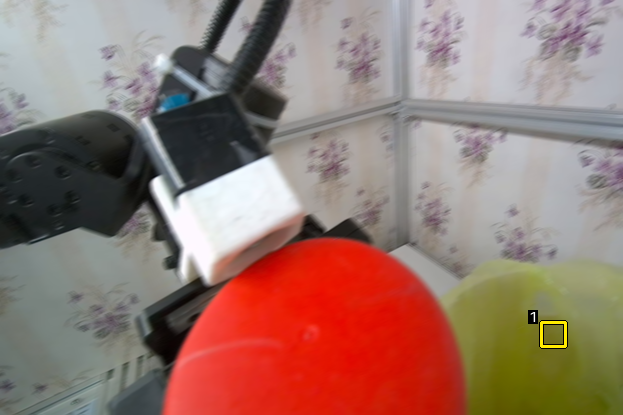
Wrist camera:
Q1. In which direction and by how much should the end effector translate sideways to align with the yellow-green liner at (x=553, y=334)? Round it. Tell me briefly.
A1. My estimate is 9 in right.

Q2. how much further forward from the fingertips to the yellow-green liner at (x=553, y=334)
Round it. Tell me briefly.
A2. Approximately 6 in.

